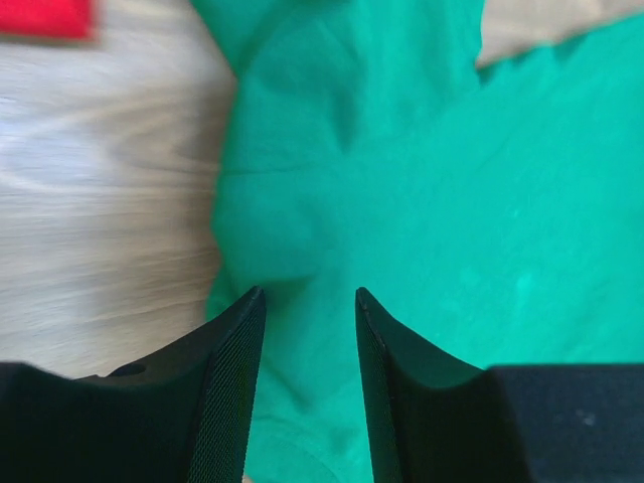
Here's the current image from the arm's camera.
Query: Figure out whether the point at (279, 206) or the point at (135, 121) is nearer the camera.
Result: The point at (135, 121).
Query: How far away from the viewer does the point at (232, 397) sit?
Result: Approximately 9.4cm.
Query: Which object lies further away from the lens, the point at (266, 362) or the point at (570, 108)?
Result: The point at (570, 108).
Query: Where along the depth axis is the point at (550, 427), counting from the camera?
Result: Approximately 3.0cm.
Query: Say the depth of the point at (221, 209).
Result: Approximately 16.1cm.
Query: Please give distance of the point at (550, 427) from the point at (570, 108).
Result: Approximately 25.2cm.
